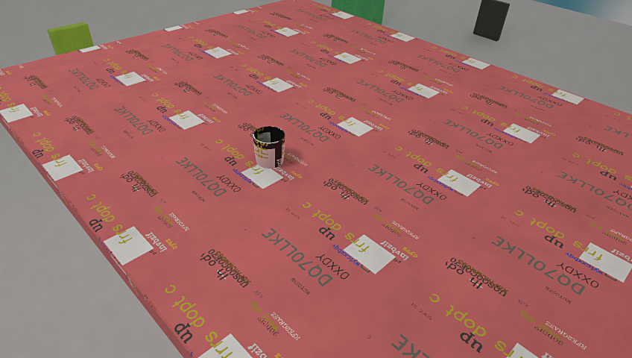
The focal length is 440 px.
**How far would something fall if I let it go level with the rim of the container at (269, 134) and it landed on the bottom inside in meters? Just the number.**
0.032

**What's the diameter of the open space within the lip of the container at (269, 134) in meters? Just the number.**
0.034

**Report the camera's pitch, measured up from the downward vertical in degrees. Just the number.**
51

